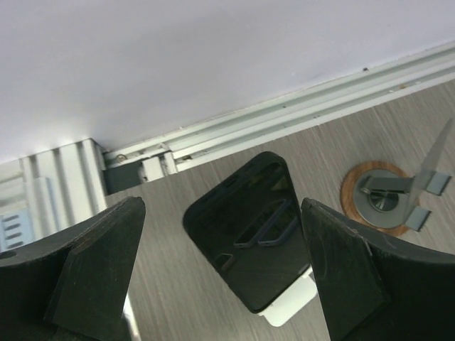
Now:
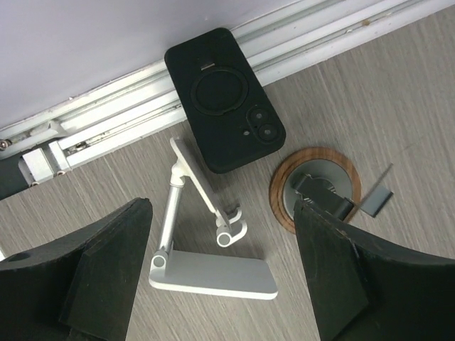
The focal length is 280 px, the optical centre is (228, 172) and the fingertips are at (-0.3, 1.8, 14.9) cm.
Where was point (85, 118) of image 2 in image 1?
[189, 142]
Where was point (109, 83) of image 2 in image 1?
[210, 119]
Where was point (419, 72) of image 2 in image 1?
[451, 116]
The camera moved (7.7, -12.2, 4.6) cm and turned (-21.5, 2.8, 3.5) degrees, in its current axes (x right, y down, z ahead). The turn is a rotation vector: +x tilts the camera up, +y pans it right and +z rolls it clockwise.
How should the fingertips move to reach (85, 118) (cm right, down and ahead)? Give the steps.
Match in image 1: (189, 142)
Lens distortion: small
Corrected for the turn = (189, 142) rotated by (21.5, -2.8, -3.5) degrees = (164, 28)
Shift in y = 28 - 118 = -90 px
Pixels from centre = 28 - 172 = -144 px
Depth = (focal length * move down - pixels from centre * move ahead) / shift = (280 * (-12.2) - (-144) * 4.6) / (-90) = (-3416 - (-662.4)) / (-90) = -2753.6 / (-90) = 30.6 cm
Right of the camera = (x - centre x) * depth / focal length = (85 - 228) * 30.6 / 280 = -15.6 cm
Down from the camera = (y - centre y) * depth / focal length = (118 - 172) * 30.6 / 280 = -5.9 cm
From the fingertips = (right, down, depth) - fingertips = (-15.6, -5.9, 30.6) - (-0.3, 1.8, 14.9) = (-15.3, -7.7, 15.7) cm
Would the fingertips close on that exact spot? no
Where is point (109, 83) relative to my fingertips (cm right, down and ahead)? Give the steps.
Match in image 1: (210, 119)
Lens distortion: small
Corrected for the turn = (210, 119) rotated by (21.5, -2.8, -3.5) degrees = (185, -3)
Shift in y = -3 - 83 = -86 px
Pixels from centre = -3 - 172 = -175 px
Depth = (focal length * move down - pixels from centre * move ahead) / shift = (280 * (-12.2) - (-175) * 4.6) / (-86) = (-3416 - (-805)) / (-86) = -2611 / (-86) = 30.4 cm
Right of the camera ≈ -13.1 cm
Down from the camera ≈ -9.8 cm
From the fingertips = (right, down, depth) - fingertips = (-13.1, -9.8, 30.4) - (-0.3, 1.8, 14.9) = (-12.8, -11.6, 15.5) cm
Would the fingertips close on that exact spot? no
